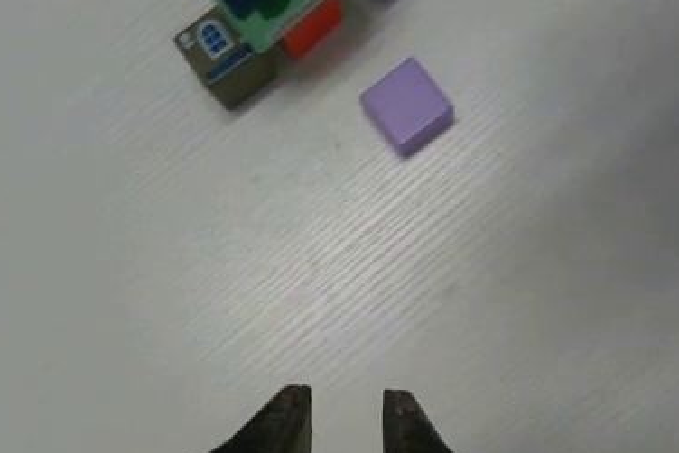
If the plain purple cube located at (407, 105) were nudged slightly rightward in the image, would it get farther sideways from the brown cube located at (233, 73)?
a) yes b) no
a
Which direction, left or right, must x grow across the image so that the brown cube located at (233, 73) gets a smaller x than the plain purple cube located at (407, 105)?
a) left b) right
b
